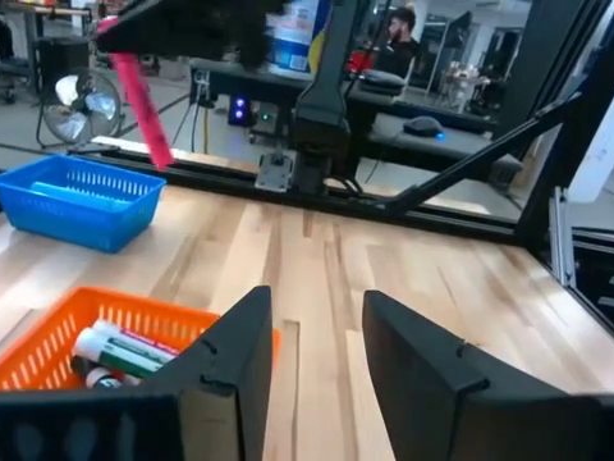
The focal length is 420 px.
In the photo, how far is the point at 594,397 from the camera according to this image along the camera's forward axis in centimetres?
4.0

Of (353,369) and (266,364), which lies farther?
(353,369)

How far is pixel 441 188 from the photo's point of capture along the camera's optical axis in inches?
25.41

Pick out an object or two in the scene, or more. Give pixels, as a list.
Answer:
- marker [138, 104]
- blue bin [77, 199]

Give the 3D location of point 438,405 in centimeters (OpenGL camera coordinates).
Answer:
(2.1, -2.8, -6.7)

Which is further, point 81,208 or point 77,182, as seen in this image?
point 77,182

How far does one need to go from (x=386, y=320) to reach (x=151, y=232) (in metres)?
0.451

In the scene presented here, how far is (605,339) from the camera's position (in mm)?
477

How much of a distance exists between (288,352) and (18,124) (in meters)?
3.589

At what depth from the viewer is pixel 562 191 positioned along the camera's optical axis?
2.055ft

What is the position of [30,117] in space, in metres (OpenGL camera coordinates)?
(-2.272, 0.929, -3.258)

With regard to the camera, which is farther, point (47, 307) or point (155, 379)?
point (47, 307)

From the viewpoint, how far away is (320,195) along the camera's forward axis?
65.5 centimetres

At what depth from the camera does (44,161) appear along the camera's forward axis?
19.12 inches

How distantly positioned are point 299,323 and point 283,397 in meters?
0.093

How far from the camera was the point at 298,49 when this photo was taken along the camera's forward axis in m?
0.864

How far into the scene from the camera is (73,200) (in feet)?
1.354

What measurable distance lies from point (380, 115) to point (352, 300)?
30.04 inches
